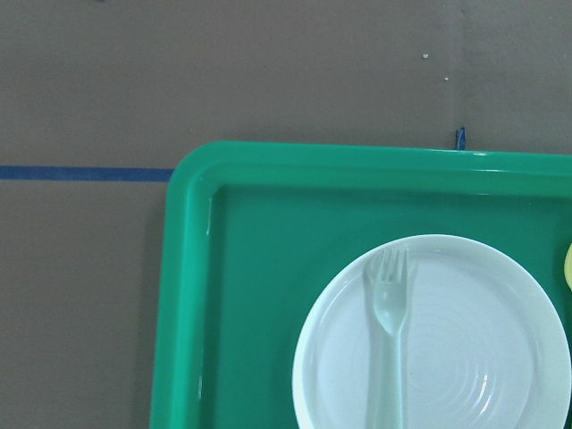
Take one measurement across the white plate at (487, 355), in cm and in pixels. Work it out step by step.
True size ≈ 17.0 cm
Edges: (301, 332), (563, 332)
Size in the image = 563 − 301 = 262 px
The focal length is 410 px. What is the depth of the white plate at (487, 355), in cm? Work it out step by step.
Distance = focal length × true size ÷ size in the image = 410 × 17.0 ÷ 262 = 26.6 cm
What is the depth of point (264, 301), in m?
0.290
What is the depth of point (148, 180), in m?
0.297
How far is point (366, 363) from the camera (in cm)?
27.1
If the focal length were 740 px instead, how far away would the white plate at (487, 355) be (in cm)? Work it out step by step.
Distance = focal length × true size ÷ size in the image = 740 × 17.0 ÷ 262 = 48.0 cm
